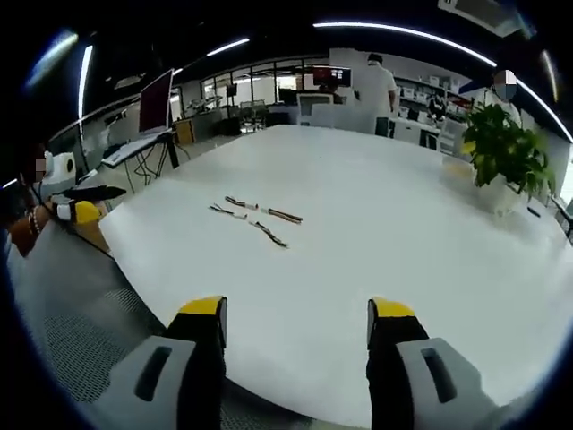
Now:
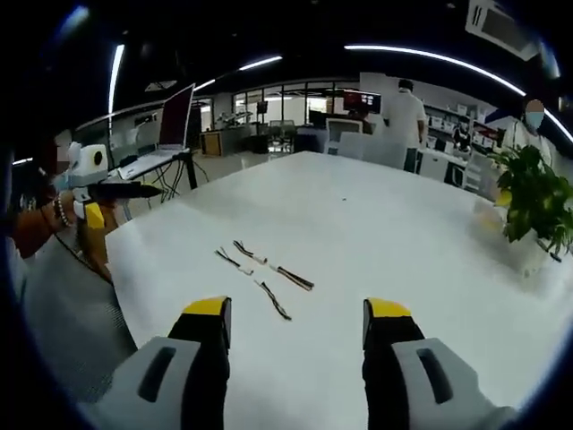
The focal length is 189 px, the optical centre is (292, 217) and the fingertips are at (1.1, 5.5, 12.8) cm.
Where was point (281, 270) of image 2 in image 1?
[272, 211]
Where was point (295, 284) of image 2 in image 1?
[285, 220]
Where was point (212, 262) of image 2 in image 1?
[207, 215]
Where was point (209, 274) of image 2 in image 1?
[205, 227]
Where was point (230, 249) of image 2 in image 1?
[223, 203]
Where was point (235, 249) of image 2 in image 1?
[228, 202]
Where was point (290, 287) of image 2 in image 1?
[281, 222]
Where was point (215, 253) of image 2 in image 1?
[209, 208]
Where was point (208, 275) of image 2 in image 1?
[205, 228]
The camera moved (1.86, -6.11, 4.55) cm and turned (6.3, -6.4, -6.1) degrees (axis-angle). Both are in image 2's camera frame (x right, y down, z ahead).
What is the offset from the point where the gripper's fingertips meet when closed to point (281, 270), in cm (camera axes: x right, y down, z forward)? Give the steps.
In image 1: (272, 211)
Lens distortion: small
With the camera's turn undone = (272, 211) rotated by (-6.3, 6.4, 6.1) degrees = (293, 231)
Parallax in y = 231 - 270 = -39 px
Pixels from centre = 231 - 217 = 14 px
Depth = (focal length * move down - pixels from centre * move ahead) / parallax = (189 * (-6.11) - 14 * 4.55) / (-39) = (-1154.79 - 63.7) / (-39) = -1218.49 / (-39) = 31.2 cm
Right of the camera ~ -1.9 cm
Down from the camera ~ 9.1 cm
From the fingertips = (right, down, depth) - fingertips = (-1.9, 9.1, 31.2) - (1.1, 5.5, 12.8) = (-3.0, 3.6, 18.4) cm
Between the fingers? no
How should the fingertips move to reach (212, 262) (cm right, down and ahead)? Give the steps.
In image 1: (207, 215)
Lens distortion: too large to triangulate
Estimated depth ~ 31.8 cm
Right of the camera ~ -14.7 cm
Down from the camera ~ 8.1 cm
From the fingertips = (right, down, depth) - fingertips = (-14.7, 8.1, 31.8) - (1.1, 5.5, 12.8) = (-15.8, 2.6, 19.0) cm
Between the fingers? no
